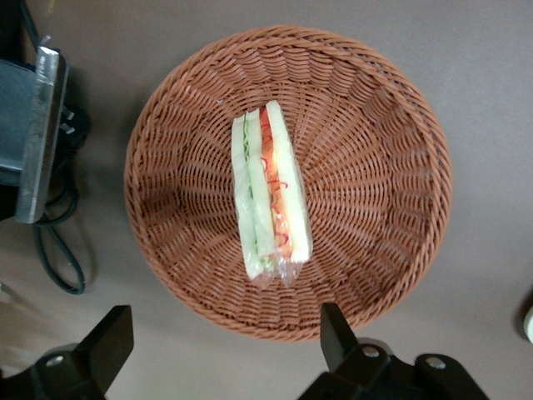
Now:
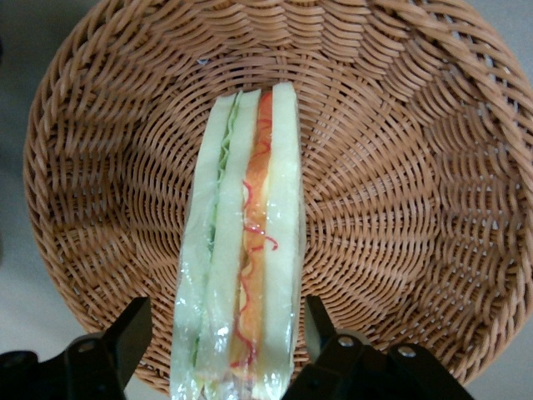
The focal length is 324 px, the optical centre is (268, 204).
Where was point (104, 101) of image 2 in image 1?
[166, 136]
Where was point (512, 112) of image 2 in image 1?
[396, 87]
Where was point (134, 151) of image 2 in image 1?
[185, 166]
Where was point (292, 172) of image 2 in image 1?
[287, 146]
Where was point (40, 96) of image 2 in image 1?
[133, 140]
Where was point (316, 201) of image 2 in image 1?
[307, 169]
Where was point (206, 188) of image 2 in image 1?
[240, 167]
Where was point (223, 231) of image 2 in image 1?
[256, 186]
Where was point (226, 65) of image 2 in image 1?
[235, 99]
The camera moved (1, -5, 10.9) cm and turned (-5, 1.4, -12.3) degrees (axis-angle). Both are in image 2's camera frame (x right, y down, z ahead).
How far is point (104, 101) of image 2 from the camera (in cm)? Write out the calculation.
Match in image 1: (166, 136)
Lens distortion: small
Corrected for the turn = (166, 136) rotated by (5, -1.4, 12.3) degrees = (175, 83)
Disparity in x = 175 - 104 = 71 px
Pixels from centre = 175 - 268 = -93 px
Depth = (focal length * move right - pixels from centre * move ahead) / disparity = (324 * 1 - (-93) * 10.9) / 71 = (324 - (-1013.7)) / 71 = 1337.7 / 71 = 18.8 cm
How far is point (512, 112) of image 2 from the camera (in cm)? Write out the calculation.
Match in image 1: (396, 87)
Lens distortion: small
Corrected for the turn = (396, 87) rotated by (5, -1.4, 12.3) degrees = (416, 86)
Disparity in x = 416 - 512 = -96 px
Pixels from centre = 416 - 268 = 148 px
Depth = (focal length * move right - pixels from centre * move ahead) / disparity = (324 * 1 - 148 * 10.9) / (-96) = (324 - 1613.2) / (-96) = -1289.2 / (-96) = 13.4 cm
